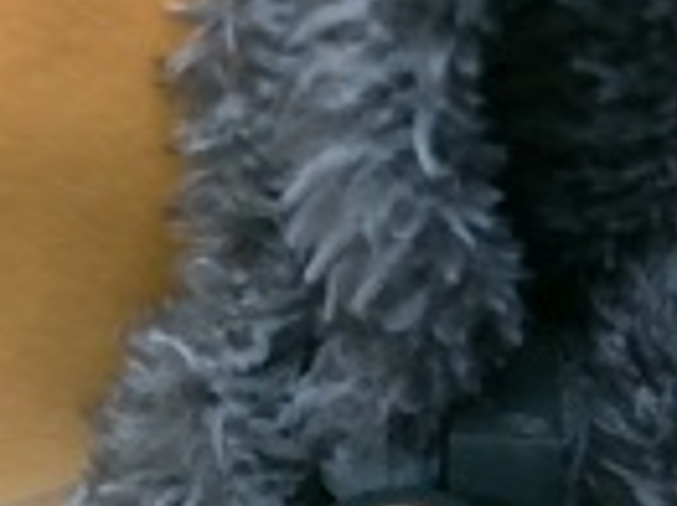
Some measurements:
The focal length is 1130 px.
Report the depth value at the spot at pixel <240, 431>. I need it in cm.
That's 8.4 cm.
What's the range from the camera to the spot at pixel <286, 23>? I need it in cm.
The spot at pixel <286, 23> sits about 8.0 cm away.
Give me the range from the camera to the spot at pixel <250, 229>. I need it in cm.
About 8.4 cm.
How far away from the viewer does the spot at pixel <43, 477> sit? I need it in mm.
It's about 96 mm away.
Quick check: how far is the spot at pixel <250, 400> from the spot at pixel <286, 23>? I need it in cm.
The distance is about 2.7 cm.
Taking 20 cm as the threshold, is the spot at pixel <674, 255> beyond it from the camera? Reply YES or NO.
NO
